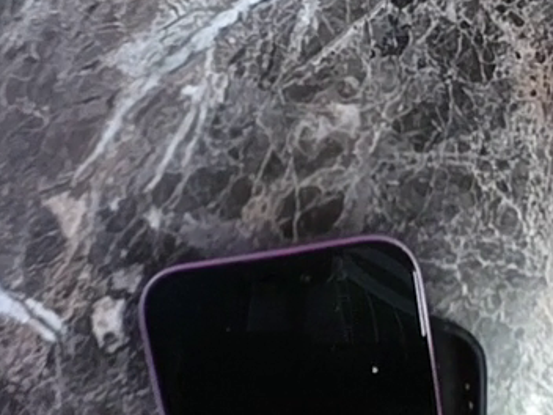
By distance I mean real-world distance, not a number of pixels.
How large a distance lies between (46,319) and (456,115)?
14.1 centimetres

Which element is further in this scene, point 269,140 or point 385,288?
point 269,140

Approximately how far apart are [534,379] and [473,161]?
2.68 inches

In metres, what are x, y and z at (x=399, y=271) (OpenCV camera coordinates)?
(0.030, 0.016, 0.128)

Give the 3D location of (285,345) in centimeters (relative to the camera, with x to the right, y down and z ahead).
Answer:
(0.2, 3.3, 12.9)

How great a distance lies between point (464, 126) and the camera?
148mm

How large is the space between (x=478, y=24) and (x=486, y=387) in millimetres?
106

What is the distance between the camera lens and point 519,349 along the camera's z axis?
143 millimetres

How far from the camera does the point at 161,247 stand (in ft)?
0.52

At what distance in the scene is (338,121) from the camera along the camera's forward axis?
0.15 meters

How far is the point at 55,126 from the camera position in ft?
0.54

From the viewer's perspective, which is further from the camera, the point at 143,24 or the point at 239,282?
the point at 143,24

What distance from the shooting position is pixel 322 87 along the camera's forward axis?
154 millimetres

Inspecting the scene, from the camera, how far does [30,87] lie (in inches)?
6.53

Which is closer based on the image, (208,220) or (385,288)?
(385,288)

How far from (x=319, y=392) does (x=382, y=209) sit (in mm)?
54

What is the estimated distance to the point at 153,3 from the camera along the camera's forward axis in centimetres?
16.2

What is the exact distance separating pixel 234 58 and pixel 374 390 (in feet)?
0.33

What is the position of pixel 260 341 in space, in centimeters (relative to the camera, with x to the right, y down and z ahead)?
(-0.4, 3.3, 12.9)

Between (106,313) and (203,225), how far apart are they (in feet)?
0.14

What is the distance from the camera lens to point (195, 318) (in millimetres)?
130
